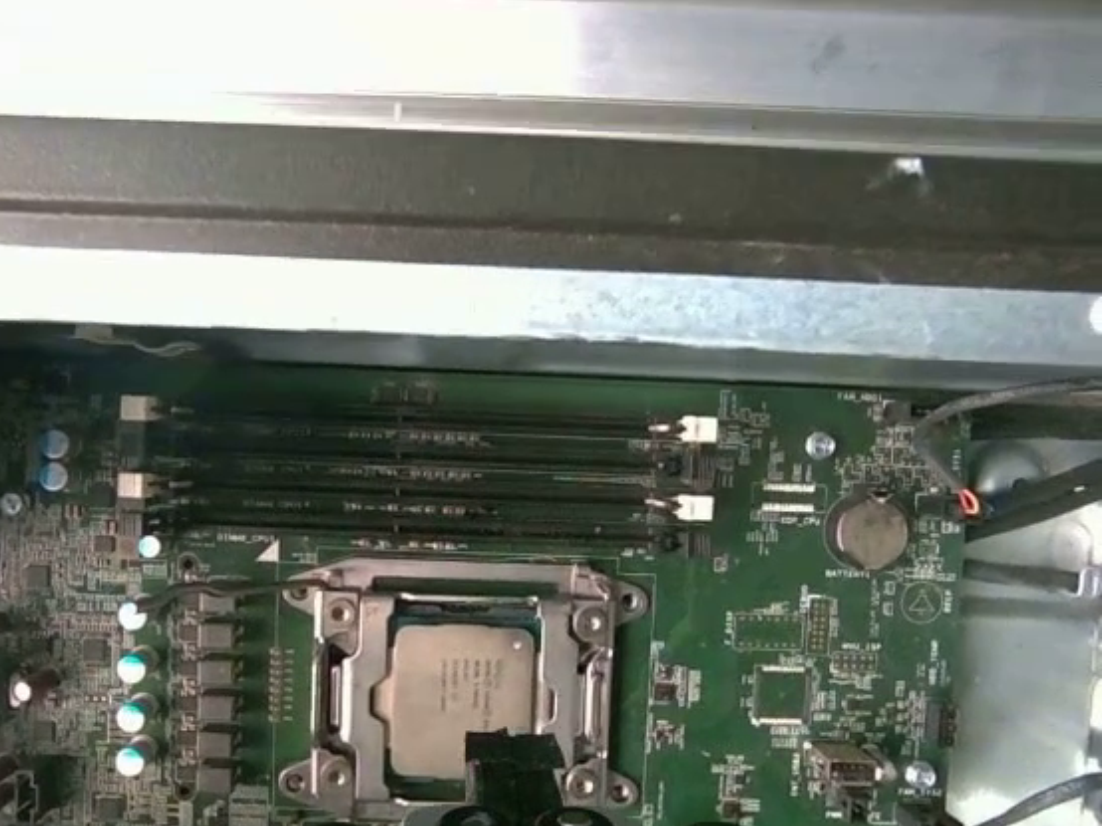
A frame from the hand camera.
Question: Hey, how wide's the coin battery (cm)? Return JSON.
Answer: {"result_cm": 2.4}

